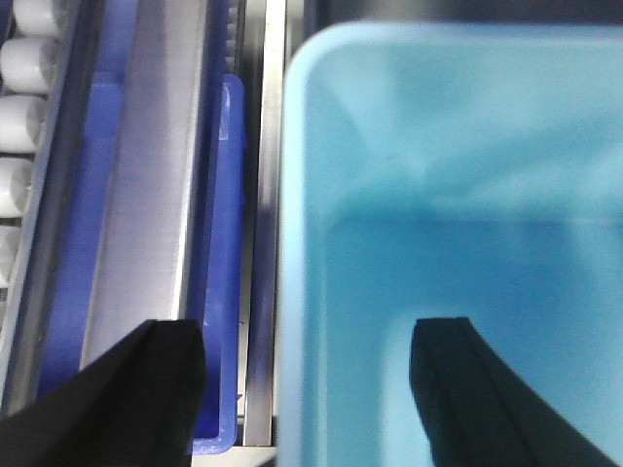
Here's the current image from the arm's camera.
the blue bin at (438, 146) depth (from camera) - 6.5in.
